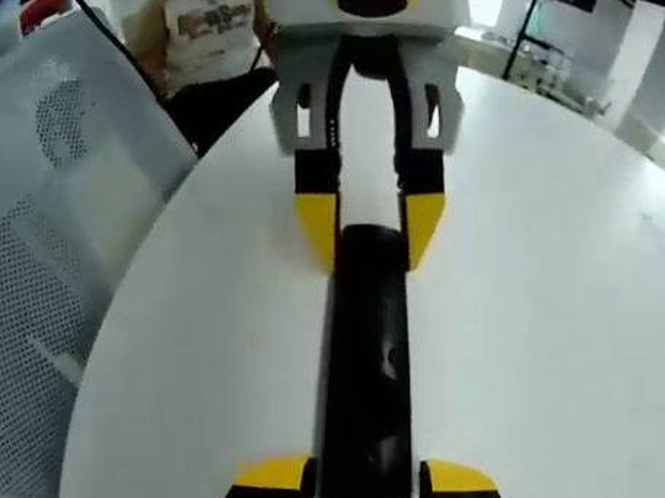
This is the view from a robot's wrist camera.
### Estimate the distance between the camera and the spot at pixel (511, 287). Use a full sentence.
In this image, the depth of the spot at pixel (511, 287) is roughly 7.2 in.

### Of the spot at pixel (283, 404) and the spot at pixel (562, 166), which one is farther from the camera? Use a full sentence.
As for the spot at pixel (562, 166) and the spot at pixel (283, 404), the farther away is the spot at pixel (562, 166).

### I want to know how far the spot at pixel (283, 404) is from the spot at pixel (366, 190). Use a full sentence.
In the real scene, the spot at pixel (283, 404) and the spot at pixel (366, 190) are separated by 6.7 in, point to point.

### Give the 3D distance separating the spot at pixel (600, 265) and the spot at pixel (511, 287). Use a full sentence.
The straight-line distance between the spot at pixel (600, 265) and the spot at pixel (511, 287) is 4.9 in.

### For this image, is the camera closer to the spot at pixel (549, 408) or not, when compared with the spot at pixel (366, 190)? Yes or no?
yes

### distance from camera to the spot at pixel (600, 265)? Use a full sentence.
The spot at pixel (600, 265) is at a depth of 8.0 in.

